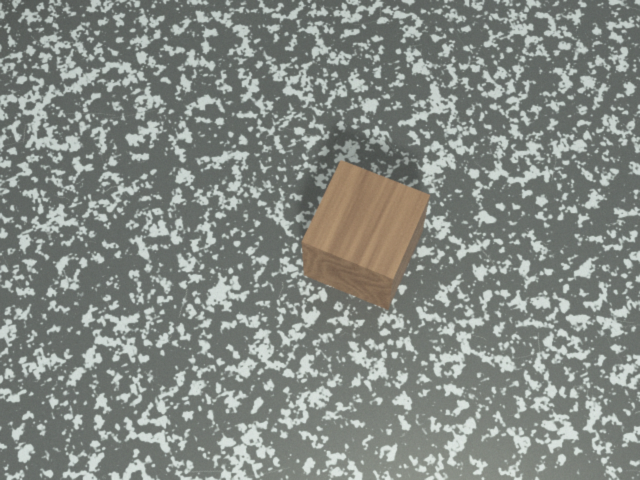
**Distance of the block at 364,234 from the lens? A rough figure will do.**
52 centimeters

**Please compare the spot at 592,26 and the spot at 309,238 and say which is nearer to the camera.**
the spot at 309,238

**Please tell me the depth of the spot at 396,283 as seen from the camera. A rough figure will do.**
53 centimeters

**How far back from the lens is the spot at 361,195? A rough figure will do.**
52 centimeters

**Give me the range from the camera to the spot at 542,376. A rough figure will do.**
54 centimeters

